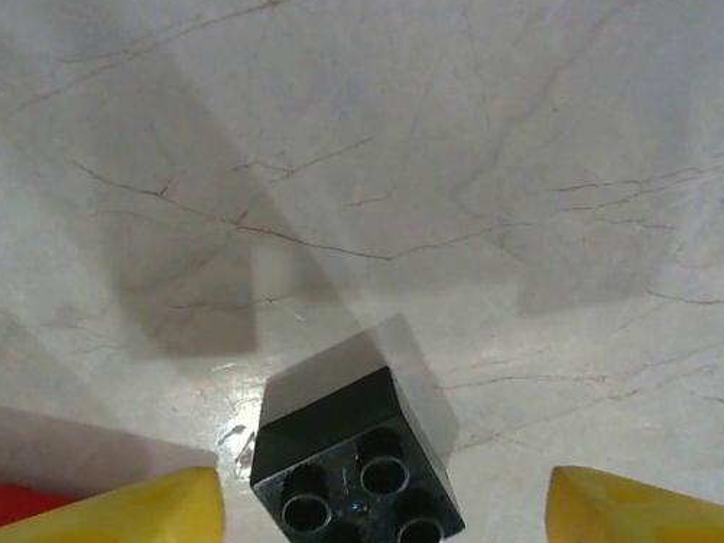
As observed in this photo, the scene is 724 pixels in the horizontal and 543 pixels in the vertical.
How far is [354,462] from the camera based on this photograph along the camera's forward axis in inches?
4.15

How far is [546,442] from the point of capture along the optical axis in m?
0.130

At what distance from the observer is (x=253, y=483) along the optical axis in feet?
0.346

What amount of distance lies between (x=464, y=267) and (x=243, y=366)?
0.164 ft

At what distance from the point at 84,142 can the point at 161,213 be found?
0.058ft

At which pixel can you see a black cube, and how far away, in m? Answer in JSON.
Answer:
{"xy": [356, 498], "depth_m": 0.107}

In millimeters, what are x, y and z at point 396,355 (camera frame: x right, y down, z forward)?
(7, 18, 120)

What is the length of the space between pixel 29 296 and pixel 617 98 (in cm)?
12.0

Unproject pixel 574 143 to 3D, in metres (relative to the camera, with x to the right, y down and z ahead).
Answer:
(0.042, -0.025, 0.110)

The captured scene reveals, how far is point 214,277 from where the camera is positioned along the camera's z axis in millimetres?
112

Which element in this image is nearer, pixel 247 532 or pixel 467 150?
pixel 467 150

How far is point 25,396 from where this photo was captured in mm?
116

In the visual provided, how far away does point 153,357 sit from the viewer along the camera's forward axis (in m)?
0.116

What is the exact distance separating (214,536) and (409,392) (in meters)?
0.050

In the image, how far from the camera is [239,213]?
109 millimetres

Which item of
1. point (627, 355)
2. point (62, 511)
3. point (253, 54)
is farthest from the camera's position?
point (627, 355)

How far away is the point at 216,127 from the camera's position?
10.4 cm

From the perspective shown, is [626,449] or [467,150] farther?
[626,449]
